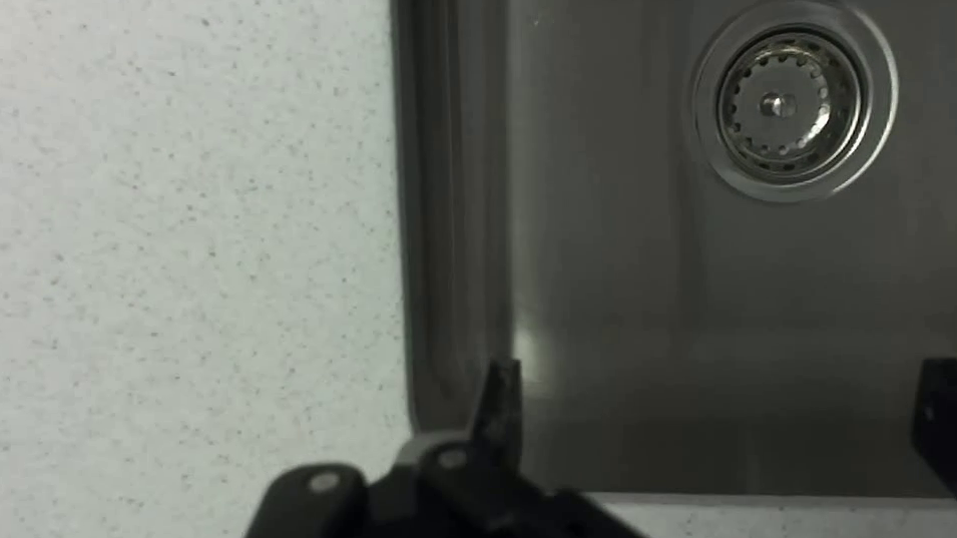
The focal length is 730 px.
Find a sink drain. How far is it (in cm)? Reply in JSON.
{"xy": [795, 75], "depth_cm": 42.4}
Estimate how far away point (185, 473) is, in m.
0.314
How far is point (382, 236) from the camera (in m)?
0.284
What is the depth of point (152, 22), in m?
0.261
